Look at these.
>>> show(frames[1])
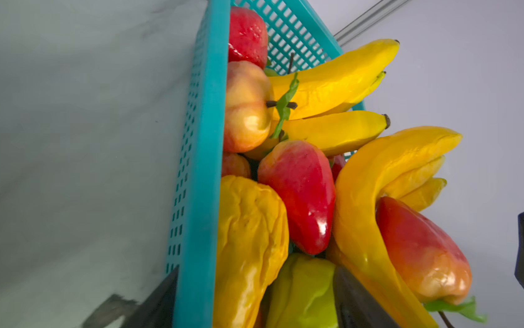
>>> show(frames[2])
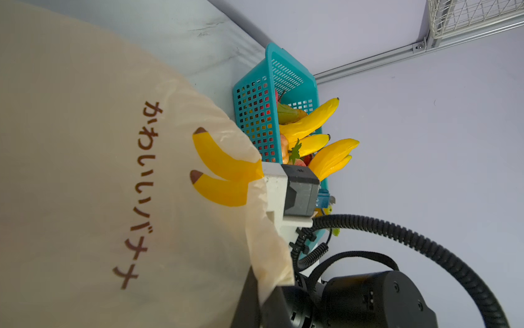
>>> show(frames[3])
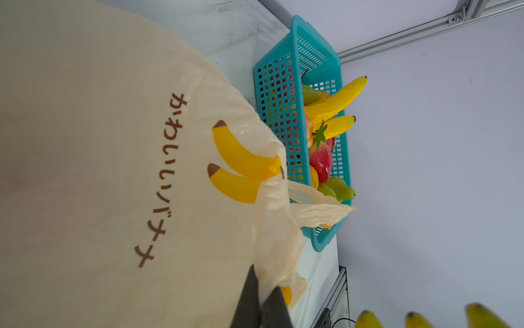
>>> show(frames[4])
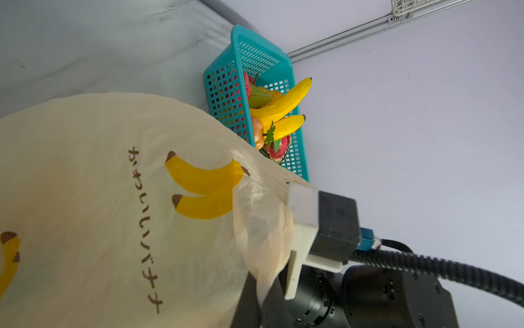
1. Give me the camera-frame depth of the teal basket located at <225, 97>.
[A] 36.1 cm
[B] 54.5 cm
[A]
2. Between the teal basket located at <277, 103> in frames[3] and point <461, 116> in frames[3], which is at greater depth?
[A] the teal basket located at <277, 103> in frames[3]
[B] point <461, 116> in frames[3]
[B]
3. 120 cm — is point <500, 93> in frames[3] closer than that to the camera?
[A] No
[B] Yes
[B]
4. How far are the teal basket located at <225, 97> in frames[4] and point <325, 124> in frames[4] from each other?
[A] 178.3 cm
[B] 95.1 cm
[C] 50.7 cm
[C]
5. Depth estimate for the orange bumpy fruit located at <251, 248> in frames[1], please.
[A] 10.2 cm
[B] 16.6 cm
[A]
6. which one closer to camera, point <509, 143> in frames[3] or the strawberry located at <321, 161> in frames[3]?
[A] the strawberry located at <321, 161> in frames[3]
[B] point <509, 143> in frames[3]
[A]
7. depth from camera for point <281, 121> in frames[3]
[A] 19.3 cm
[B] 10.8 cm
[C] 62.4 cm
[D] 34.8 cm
[D]
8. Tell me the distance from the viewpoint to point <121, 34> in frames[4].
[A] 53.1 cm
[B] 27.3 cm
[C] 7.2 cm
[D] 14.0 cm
[B]
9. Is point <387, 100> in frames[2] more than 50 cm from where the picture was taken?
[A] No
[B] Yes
[B]
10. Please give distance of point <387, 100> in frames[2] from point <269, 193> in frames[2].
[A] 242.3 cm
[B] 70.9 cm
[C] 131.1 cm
[B]
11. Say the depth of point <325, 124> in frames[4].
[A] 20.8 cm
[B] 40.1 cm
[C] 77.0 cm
[C]
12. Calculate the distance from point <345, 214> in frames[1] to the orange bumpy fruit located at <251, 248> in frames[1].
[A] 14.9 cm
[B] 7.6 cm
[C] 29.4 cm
[B]
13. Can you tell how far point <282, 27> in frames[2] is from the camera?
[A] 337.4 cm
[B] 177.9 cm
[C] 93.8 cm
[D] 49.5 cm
[D]
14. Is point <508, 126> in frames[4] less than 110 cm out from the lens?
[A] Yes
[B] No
[A]
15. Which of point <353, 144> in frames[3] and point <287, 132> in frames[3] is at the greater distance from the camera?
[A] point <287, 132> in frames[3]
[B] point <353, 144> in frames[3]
[B]
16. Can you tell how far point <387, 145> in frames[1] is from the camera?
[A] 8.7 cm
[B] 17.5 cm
[B]
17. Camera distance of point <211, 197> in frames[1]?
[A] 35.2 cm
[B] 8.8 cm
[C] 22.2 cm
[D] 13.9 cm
[B]
